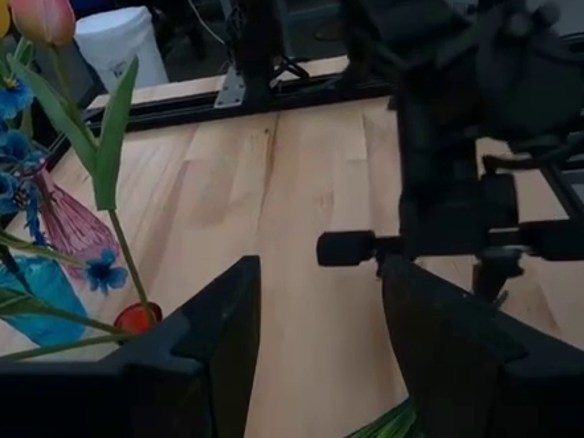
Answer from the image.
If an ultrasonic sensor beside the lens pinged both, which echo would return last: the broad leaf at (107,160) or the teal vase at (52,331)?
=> the teal vase
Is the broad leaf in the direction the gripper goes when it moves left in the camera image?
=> yes
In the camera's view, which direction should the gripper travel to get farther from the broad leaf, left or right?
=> right
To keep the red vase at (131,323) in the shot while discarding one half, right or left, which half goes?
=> right
